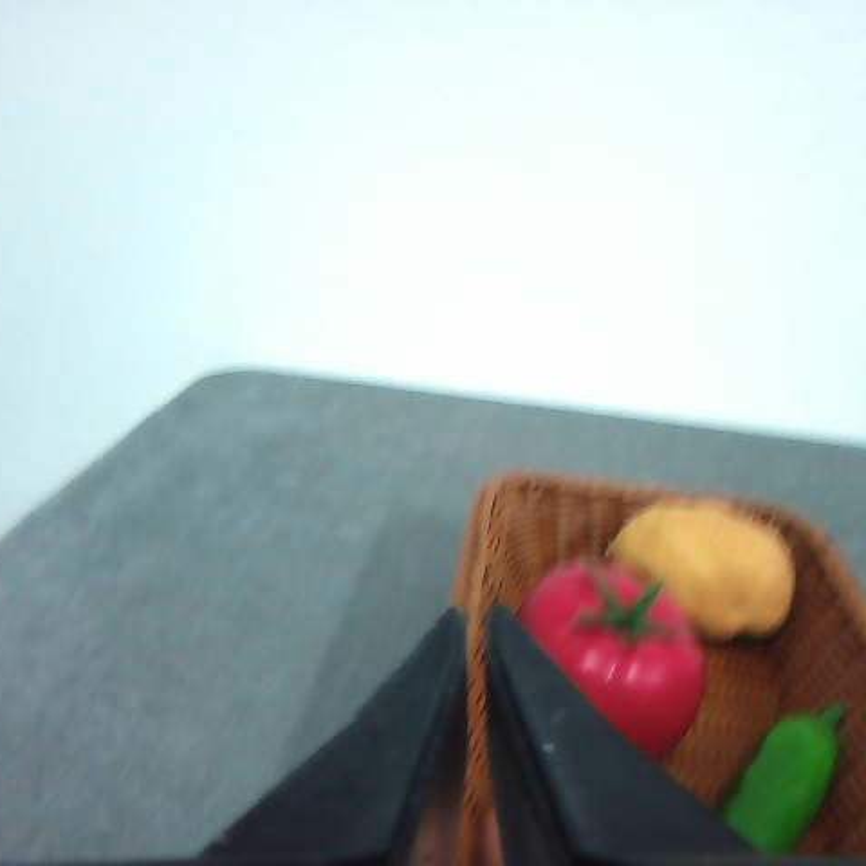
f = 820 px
<question>Viewing this photo on a small screen that starts at the top and scrolls down, which of the green pepper seen at column 783, row 782 or the yellow fruit seen at column 708, row 569 comes into view first?</question>
<answer>The yellow fruit</answer>
<question>From the camera's view, which way should the gripper move to reach the yellow fruit seen at column 708, row 569: right or left?</question>
<answer>Right</answer>
<question>Suppose the image is mirrored top-to-bottom; is the yellow fruit seen at column 708, row 569 then positioned lower in it than the green pepper seen at column 783, row 782?</question>
<answer>Yes</answer>
